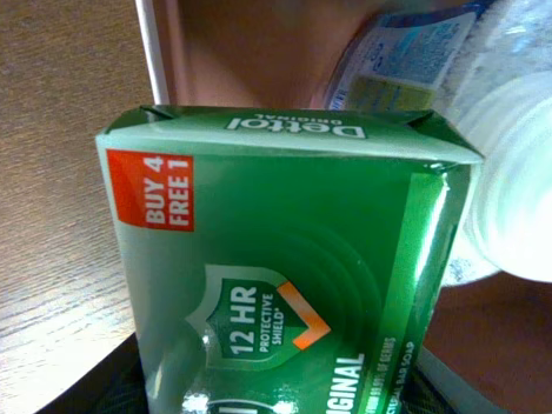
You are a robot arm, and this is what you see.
Between the spot at (543, 26) and the spot at (264, 344), the more distant from the lens is the spot at (543, 26).
In this photo, of the spot at (487, 86) and the spot at (122, 319), the more distant one is the spot at (122, 319).
The range from the camera to the spot at (175, 302) is 6 centimetres.
The spot at (227, 273) appears at a camera distance of 6 centimetres.
The camera depth at the spot at (546, 59) is 9 centimetres.
The spot at (487, 86) and the spot at (175, 302) sit about 9 centimetres from each other.
